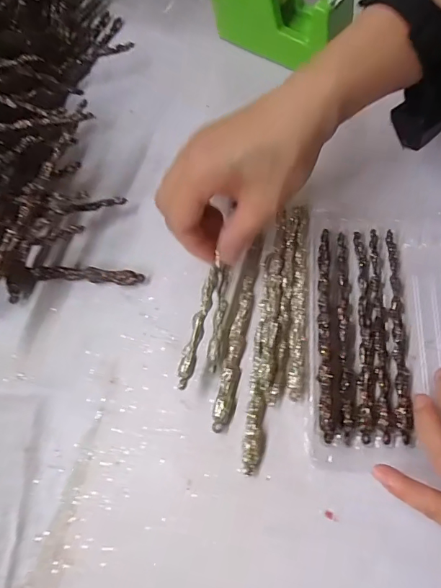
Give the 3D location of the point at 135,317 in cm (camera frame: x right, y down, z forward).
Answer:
(-6.0, 1.6, 36.4)

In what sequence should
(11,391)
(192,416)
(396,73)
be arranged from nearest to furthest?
(396,73)
(192,416)
(11,391)

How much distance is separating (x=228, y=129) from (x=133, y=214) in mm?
146

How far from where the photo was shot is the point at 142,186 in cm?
40.1

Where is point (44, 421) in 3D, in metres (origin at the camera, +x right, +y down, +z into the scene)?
(-0.117, 0.087, 0.351)

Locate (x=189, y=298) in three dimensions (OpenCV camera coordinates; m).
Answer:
(-0.021, 0.002, 0.357)

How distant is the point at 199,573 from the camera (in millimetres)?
300

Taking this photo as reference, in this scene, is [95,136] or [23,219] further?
[95,136]

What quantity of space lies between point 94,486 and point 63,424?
4.8cm

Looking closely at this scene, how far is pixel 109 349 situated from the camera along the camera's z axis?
359 mm

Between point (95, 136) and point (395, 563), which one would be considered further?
point (95, 136)

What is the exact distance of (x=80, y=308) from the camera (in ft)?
1.23

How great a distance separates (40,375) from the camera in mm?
364

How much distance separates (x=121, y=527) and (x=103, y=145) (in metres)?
0.31

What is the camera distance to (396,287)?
317mm

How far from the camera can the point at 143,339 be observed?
1.167ft

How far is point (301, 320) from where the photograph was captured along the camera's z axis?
1.073 feet

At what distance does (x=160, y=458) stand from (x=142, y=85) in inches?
13.18

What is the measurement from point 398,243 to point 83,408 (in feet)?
0.86

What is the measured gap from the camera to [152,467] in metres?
0.32

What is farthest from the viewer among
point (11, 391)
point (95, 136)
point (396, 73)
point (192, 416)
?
point (95, 136)

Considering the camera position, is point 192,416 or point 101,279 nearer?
point 192,416

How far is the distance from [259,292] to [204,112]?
19.3 centimetres
